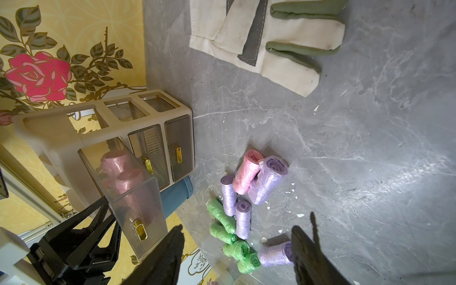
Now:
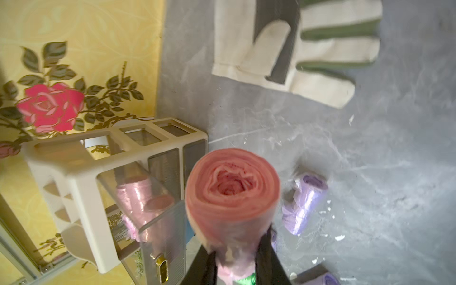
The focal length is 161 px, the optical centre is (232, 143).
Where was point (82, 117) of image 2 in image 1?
[72, 87]
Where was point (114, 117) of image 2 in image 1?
[105, 87]
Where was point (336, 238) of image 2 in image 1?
[298, 215]
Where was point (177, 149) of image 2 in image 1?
[158, 125]
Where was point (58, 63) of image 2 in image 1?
[35, 30]
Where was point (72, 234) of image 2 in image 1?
[72, 195]
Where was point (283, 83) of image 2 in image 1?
[254, 63]
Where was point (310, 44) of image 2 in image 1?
[280, 22]
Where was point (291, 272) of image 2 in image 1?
[262, 237]
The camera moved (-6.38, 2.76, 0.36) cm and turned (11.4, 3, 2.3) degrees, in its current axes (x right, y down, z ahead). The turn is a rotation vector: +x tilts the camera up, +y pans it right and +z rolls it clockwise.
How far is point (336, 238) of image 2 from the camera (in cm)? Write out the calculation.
In image 1: (298, 215)
Lens distortion: small, but non-square pixels can throw off triangulation
Estimated depth ≈ 26.9 cm
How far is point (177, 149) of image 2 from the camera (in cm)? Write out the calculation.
In image 1: (158, 125)
Lens distortion: small
With the camera's turn undone = (158, 125) rotated by (-11.4, -3, -2.3) degrees = (148, 160)
Parallax in x = 148 − 177 = -29 px
Pixels from centre = 148 − 232 = -84 px
Depth = (focal length × move right − pixels from centre × move ahead) / parallax = (161 × (-6.38) − (-84) × 0.36) / (-29) = (-1027.18 − (-30.24)) / (-29) = -996.94 / (-29) = 34.4 cm
